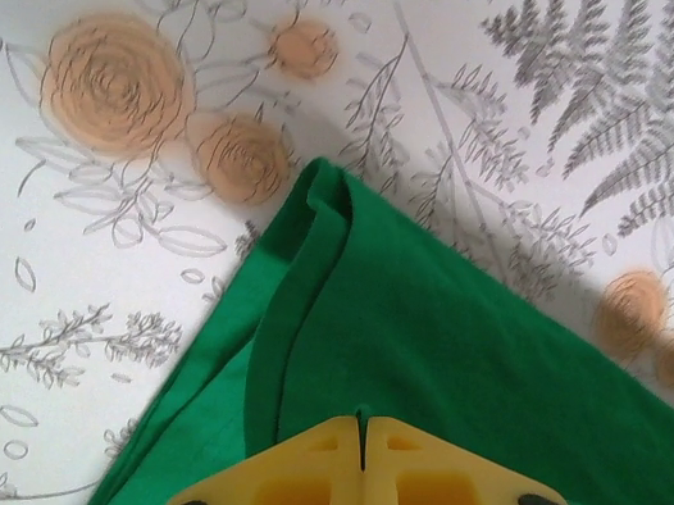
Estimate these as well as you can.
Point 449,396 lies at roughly 17 cm from the camera.
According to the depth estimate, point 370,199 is 17 cm from the camera.
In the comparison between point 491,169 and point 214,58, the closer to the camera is point 214,58.
